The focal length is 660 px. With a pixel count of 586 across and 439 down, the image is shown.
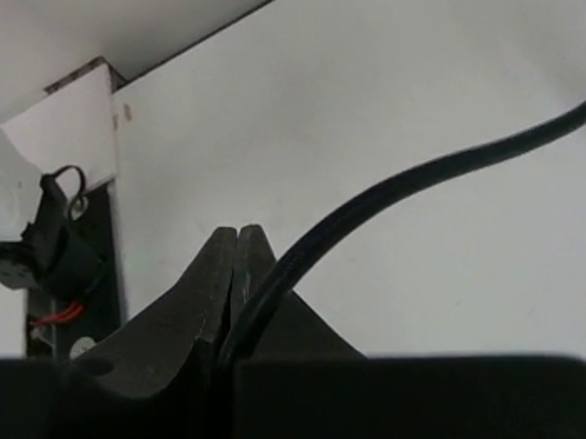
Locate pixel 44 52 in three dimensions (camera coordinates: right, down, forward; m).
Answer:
(-0.315, -0.211, 0.805)

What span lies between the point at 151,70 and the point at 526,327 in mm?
526

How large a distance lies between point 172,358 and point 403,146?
1.686 feet

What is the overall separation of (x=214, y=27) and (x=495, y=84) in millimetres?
418

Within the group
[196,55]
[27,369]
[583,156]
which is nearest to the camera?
[27,369]

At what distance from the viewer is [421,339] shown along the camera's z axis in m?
0.492

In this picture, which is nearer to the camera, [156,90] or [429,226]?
[429,226]

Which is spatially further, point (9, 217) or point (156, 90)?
point (156, 90)

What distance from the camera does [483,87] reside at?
566 millimetres

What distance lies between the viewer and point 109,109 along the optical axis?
2.524 feet

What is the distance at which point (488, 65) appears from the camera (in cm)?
57.5

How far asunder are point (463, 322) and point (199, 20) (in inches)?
21.07

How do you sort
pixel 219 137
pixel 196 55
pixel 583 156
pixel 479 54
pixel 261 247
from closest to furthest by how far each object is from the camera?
1. pixel 261 247
2. pixel 583 156
3. pixel 479 54
4. pixel 219 137
5. pixel 196 55

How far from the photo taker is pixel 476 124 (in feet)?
1.814

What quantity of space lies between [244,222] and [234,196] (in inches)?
1.35

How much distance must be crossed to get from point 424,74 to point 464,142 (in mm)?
87

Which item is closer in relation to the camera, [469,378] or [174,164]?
[469,378]

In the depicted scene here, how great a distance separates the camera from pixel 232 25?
0.750m

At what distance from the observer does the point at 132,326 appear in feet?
0.300

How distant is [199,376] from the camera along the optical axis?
71 mm

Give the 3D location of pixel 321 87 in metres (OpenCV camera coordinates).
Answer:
(0.028, -0.131, 0.647)

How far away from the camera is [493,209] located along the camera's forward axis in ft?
1.681

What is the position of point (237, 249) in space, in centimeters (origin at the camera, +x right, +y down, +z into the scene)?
(-1.1, 0.6, 12.7)
